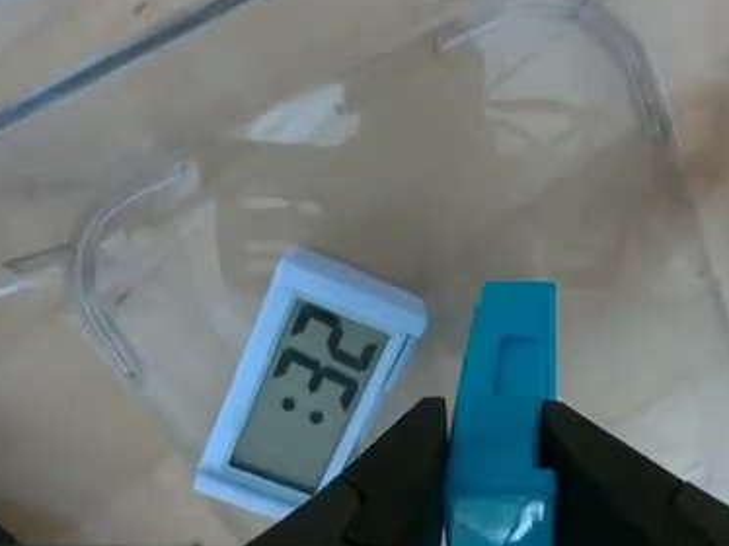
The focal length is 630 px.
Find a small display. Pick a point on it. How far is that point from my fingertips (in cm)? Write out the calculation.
Where the fingertips would meet: pixel (487, 426), depth ≈ 11.0 cm
Small display: pixel (326, 357), depth ≈ 14.3 cm
Ahead = object depth - fingertip depth = 14.3 - 11.0 = 3.3 cm
Right of the fingertips ≈ -3.3 cm
Down from the fingertips ≈ -1.0 cm
Total distance = √(ahead² + right² + down²) = √(3.3² + (-3.3)² + (-1.0)²) = 4.8 cm
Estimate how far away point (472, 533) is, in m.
0.088
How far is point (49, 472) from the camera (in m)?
0.167
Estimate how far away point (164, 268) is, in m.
0.151
